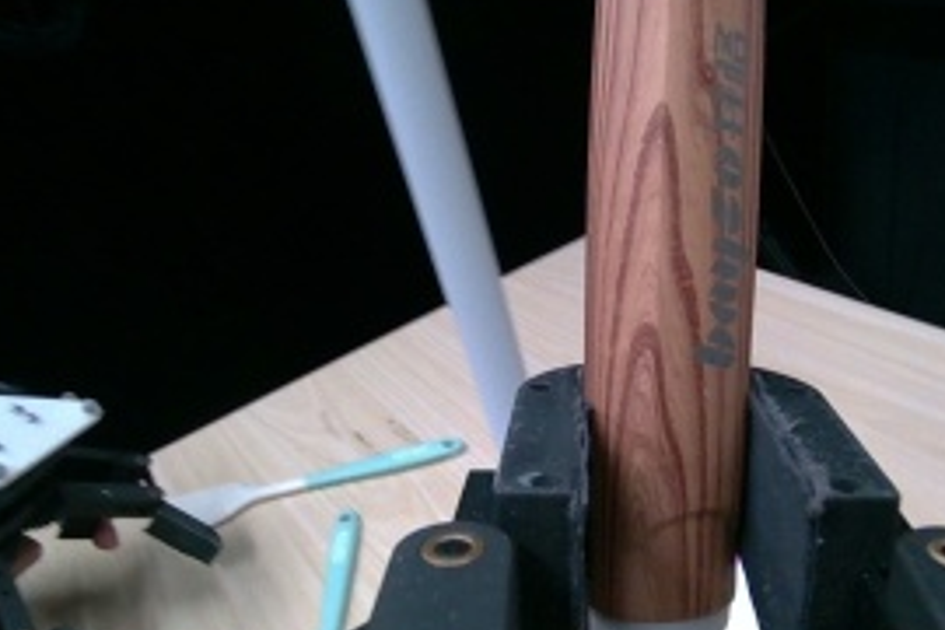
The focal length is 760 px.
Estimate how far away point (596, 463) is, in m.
0.09
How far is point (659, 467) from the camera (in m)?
0.09
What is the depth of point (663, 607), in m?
0.09
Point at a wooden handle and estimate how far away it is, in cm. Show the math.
Location: (677, 36)
Opposite edges: (589, 297), (749, 302)
Span in pixels = √((749 - 589)² + (302 - 297)²) = 160 px
Real span ≈ 1.9 cm
Distance = focal length × real span / span in pixels = 760 × 1.9 / 160 = 9.0 cm
